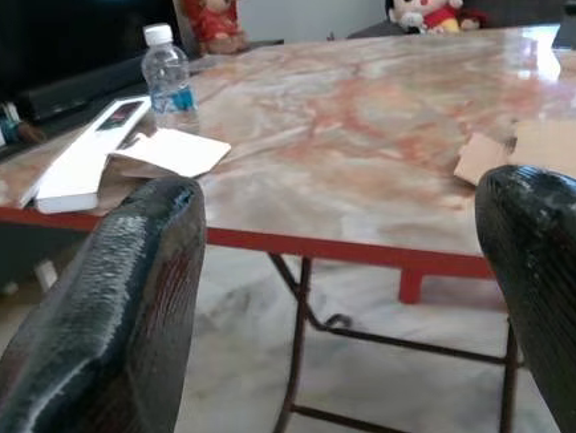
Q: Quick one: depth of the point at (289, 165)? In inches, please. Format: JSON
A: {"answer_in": 21}
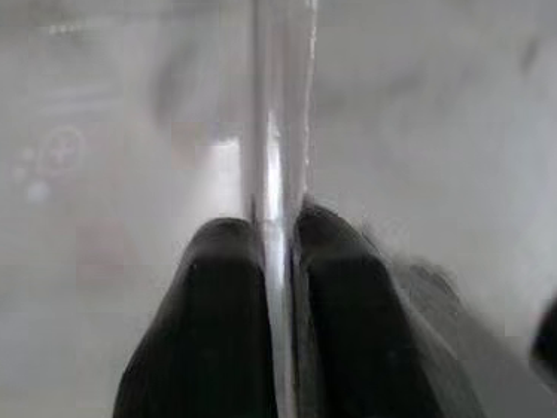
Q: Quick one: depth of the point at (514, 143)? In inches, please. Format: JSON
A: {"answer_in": 25}
